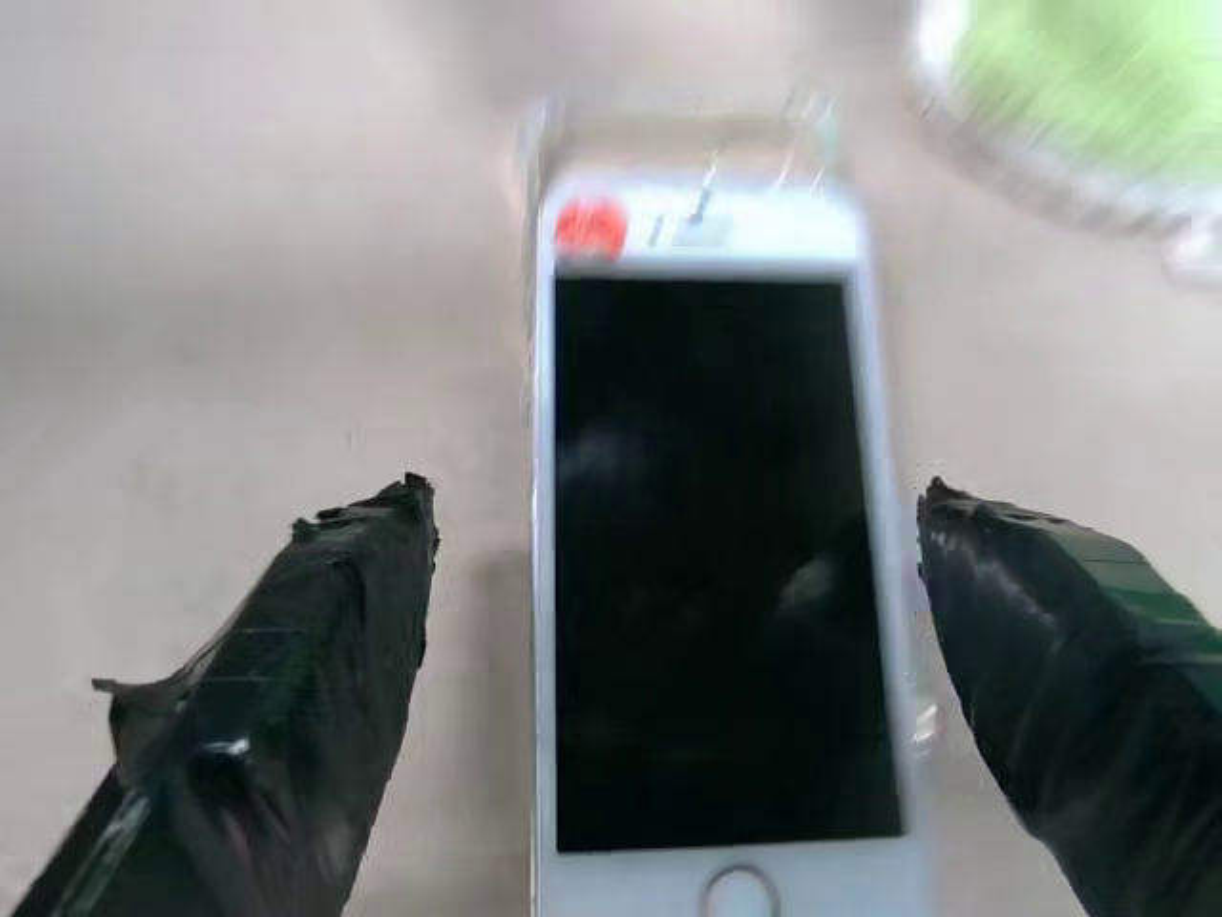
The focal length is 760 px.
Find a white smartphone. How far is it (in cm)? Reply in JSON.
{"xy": [659, 314], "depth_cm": 13.2}
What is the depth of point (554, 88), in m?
0.146
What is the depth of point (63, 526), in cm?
11.8
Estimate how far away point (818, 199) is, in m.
0.142
